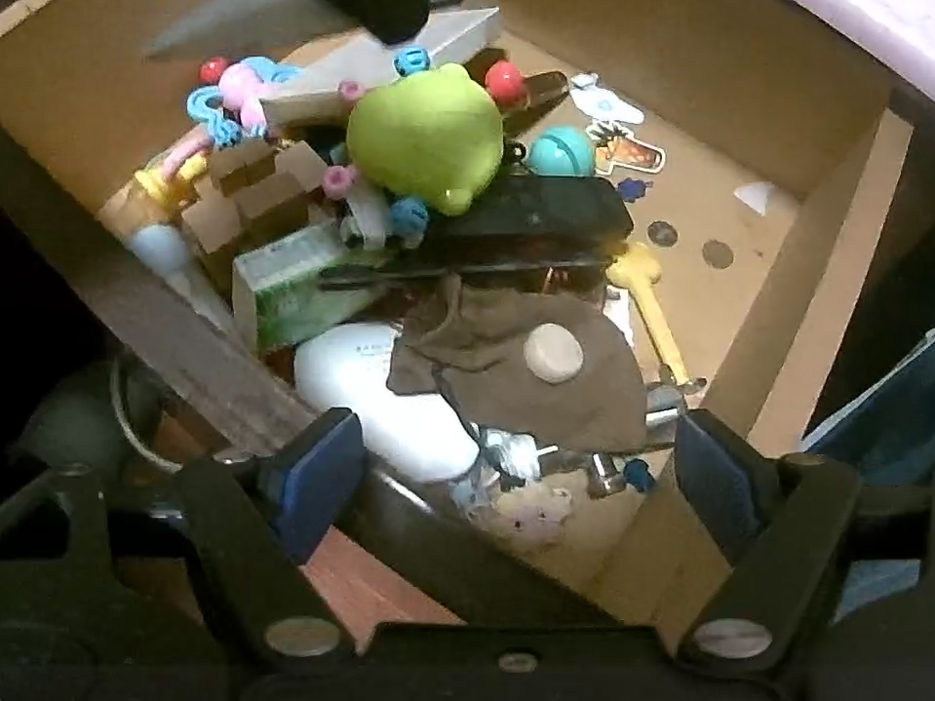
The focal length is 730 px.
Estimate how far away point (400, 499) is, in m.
0.159
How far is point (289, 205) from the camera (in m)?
0.322
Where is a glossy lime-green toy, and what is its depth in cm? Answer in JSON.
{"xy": [425, 136], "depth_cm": 30.2}
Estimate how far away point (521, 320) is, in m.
0.316
